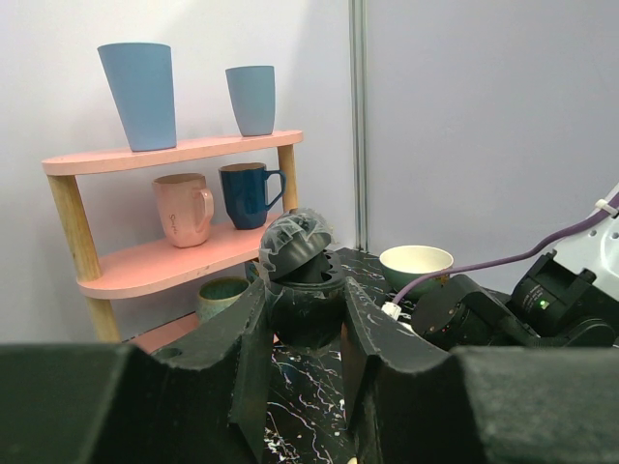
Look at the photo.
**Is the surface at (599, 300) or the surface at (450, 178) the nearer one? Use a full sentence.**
When the surface at (599, 300) and the surface at (450, 178) are compared by distance to the camera, the closer is the surface at (599, 300).

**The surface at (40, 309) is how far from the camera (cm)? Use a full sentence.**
From the lens, the surface at (40, 309) is about 61.9 centimetres away.

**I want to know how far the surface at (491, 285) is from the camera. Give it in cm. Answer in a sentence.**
The camera's distance to the surface at (491, 285) comes out to 87.9 centimetres.

